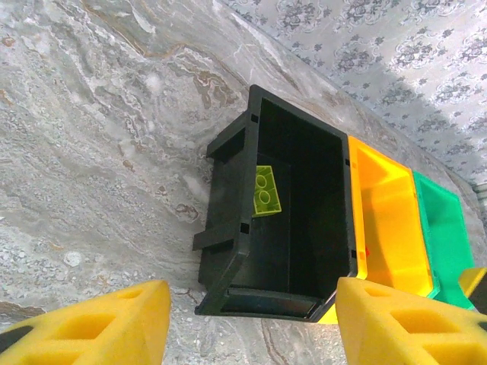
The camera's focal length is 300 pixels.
**What's the depth to the black bin located at (271, 266)? A rough figure will do. Say it as you would aloud.**
Twelve inches.

**What's the depth to the orange-yellow bin located at (391, 251)? A rough figure will do. Say it as you would aloud.**
Fourteen inches.

**What's the depth to the lime green plastic toy brick located at (266, 201)? A rough figure will do. Say it as you would aloud.**
Eleven inches.

